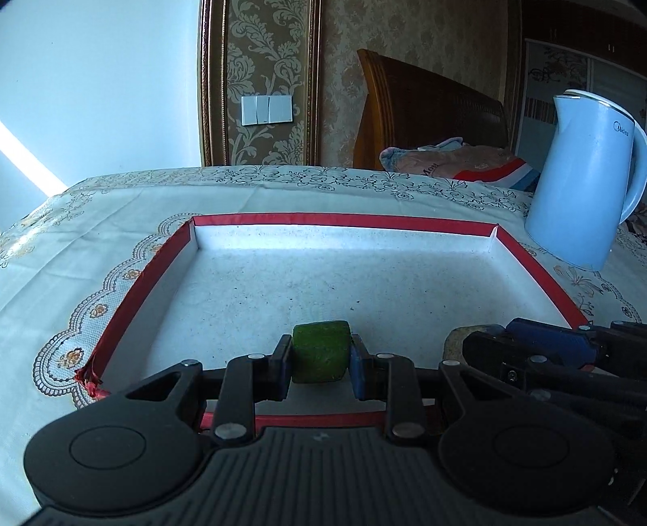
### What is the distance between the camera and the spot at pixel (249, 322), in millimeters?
Somewhere near 204 millimeters.

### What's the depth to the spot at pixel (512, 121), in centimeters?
Estimated at 230.8 centimeters.

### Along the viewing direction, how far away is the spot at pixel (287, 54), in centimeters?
About 76.3 centimeters from the camera.

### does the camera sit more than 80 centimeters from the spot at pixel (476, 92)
yes

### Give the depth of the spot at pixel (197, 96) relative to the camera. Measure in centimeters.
I'd estimate 66.9 centimeters.

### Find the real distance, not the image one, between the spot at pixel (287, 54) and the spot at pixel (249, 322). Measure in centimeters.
approx 89.7 centimeters

